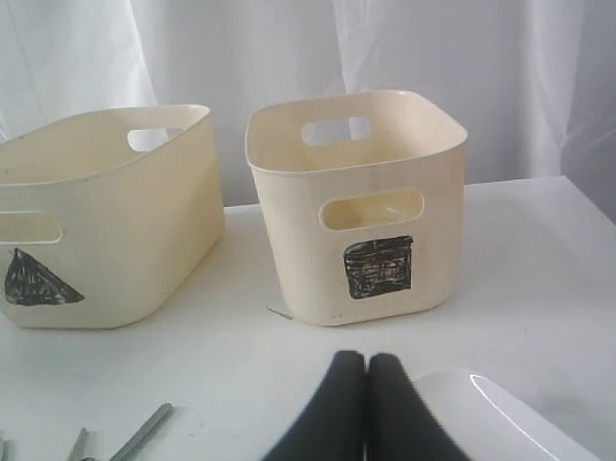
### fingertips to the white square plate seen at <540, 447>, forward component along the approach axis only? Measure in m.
0.174m in the pointing direction.

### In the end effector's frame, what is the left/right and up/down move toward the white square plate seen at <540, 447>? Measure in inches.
Go 4.2in to the right and 6.5in down.

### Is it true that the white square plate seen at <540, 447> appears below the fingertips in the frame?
Yes.

